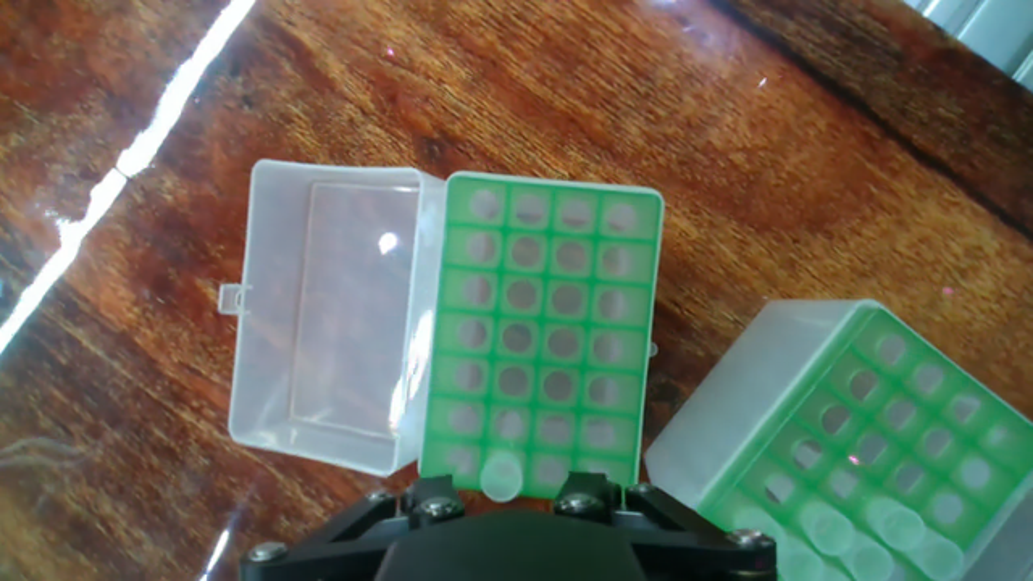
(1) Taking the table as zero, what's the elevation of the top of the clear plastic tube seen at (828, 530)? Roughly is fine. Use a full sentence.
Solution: The top of the clear plastic tube seen at (828, 530) is 0.15 metres above the table.
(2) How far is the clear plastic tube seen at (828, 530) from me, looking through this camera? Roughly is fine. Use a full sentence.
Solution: The estimated depth of the clear plastic tube seen at (828, 530) from the camera is 0.27 metres.
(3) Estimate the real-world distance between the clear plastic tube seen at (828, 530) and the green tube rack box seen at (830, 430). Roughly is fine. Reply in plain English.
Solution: Straight-line distance, the clear plastic tube seen at (828, 530) to the green tube rack box seen at (830, 430): 0.04 metres.
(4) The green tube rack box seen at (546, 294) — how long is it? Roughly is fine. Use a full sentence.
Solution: Taking its longest dimension, the green tube rack box seen at (546, 294) measures about 0.12 metres.
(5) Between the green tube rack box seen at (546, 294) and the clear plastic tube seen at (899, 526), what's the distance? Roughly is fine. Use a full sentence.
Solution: The vector from the green tube rack box seen at (546, 294) to the clear plastic tube seen at (899, 526) has a length of 0.15 metres.
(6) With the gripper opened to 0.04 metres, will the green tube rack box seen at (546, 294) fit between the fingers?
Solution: no
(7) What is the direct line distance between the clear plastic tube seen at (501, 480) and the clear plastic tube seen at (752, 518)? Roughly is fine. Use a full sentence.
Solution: Measured in 3D, the distance from the clear plastic tube seen at (501, 480) to the clear plastic tube seen at (752, 518) is 0.10 metres.
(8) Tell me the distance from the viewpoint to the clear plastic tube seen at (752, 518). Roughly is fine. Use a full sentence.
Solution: In this image, the depth of the clear plastic tube seen at (752, 518) is roughly 0.28 metres.
